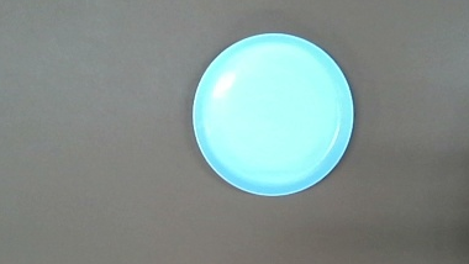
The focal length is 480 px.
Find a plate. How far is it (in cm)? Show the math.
Location: (273, 109)
Edge pixels: (273, 33), (273, 195)
Size in pixels = 195 - 33 = 162 px
True size ~ 18.5 cm
Depth = focal length * true size / size in pixels = 480 * 18.5 / 162 = 54.8 cm
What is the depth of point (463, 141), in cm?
56.9
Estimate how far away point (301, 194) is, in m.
0.59
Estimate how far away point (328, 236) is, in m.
0.60
